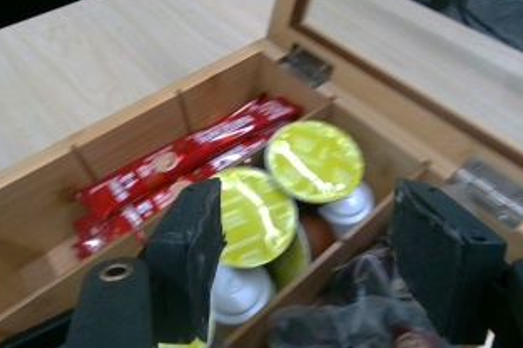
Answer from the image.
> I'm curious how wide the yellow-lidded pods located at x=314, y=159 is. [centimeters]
5.5 cm.
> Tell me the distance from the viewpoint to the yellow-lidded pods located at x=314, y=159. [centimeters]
19.8 cm.
